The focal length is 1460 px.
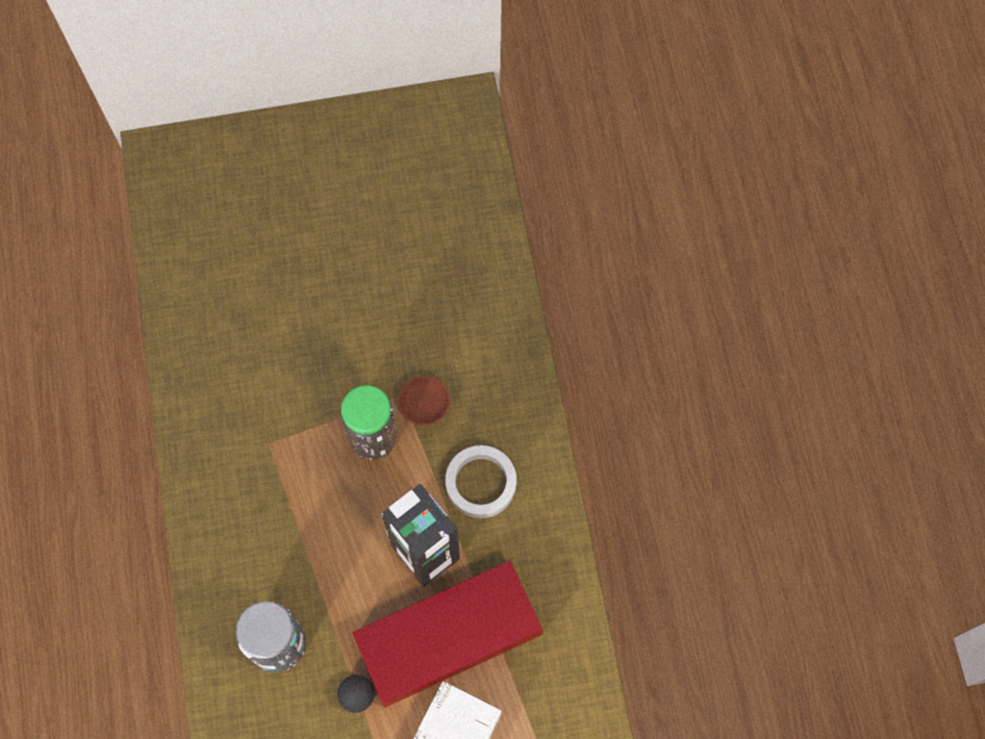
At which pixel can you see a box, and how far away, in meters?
(421, 534), 1.921 meters

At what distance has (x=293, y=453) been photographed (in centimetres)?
216.7

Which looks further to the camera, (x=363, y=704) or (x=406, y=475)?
(x=406, y=475)

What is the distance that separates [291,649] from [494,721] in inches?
11.49

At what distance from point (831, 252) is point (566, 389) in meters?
0.678

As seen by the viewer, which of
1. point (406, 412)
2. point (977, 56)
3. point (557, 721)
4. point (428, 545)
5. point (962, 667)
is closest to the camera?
point (428, 545)

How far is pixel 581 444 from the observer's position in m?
3.110

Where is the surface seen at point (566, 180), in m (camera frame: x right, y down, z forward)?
(0.167, -0.428, 3.310)

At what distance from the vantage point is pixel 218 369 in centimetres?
221.0

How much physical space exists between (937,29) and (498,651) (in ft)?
6.940

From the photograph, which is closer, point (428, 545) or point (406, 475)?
point (428, 545)

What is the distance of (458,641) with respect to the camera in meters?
2.027

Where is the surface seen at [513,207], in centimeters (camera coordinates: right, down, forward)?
(3.3, -25.5, 229.9)

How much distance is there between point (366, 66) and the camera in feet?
7.523

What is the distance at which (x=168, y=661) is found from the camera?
2.958 m

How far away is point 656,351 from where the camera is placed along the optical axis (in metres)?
3.178

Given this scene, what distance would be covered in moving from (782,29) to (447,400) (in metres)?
1.695

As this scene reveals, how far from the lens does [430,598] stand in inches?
80.56
